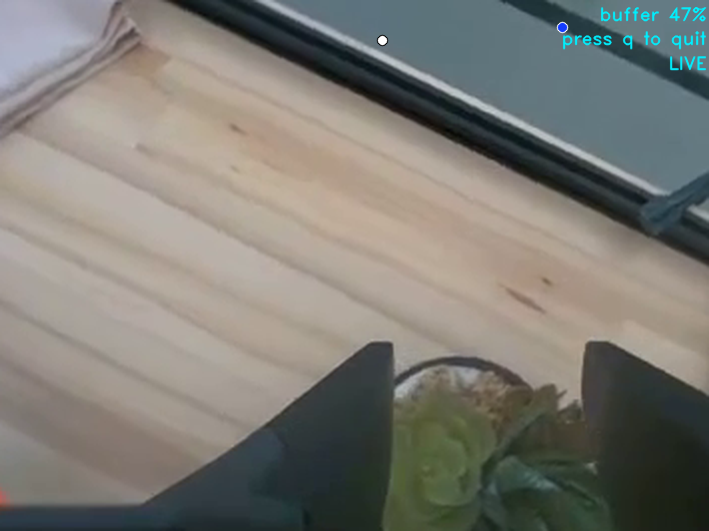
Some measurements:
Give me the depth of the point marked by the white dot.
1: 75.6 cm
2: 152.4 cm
2
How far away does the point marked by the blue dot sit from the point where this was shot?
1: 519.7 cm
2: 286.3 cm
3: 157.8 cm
3
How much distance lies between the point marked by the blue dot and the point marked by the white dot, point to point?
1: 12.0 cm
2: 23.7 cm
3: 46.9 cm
3
